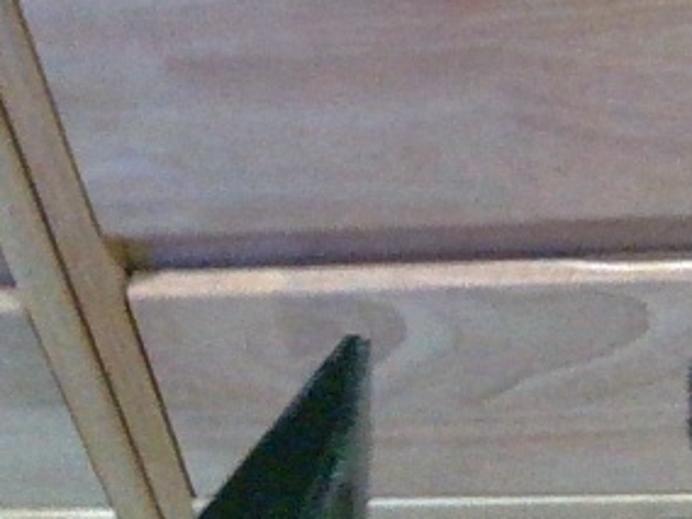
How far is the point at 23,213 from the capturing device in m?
0.382

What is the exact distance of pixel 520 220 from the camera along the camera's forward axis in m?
0.360

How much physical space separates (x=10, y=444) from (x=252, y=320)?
146mm

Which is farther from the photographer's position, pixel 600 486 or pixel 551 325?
pixel 600 486

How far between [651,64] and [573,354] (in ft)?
0.458

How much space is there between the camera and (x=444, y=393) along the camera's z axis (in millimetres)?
424

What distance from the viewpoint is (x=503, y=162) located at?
34.2cm

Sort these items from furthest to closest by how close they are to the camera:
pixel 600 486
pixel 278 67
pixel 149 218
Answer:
pixel 600 486, pixel 149 218, pixel 278 67

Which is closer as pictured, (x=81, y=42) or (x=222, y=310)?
(x=81, y=42)

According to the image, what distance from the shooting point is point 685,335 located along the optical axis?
0.388 m

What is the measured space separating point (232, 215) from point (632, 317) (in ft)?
0.535

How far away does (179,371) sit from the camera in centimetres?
43.5

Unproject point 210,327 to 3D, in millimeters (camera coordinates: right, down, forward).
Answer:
(-55, 27, 415)

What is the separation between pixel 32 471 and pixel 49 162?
184 millimetres

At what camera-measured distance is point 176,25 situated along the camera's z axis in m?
0.322

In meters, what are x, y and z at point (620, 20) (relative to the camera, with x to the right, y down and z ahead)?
(0.088, -0.077, 0.299)

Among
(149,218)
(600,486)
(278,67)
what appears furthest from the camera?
(600,486)

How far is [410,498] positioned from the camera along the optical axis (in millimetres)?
476

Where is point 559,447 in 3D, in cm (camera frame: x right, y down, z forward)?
(9.6, 8.4, 43.9)

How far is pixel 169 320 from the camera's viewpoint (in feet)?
1.364

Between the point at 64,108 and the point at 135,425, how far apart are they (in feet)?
0.559

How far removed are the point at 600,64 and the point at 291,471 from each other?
0.852ft

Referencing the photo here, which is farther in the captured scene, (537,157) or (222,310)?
(222,310)
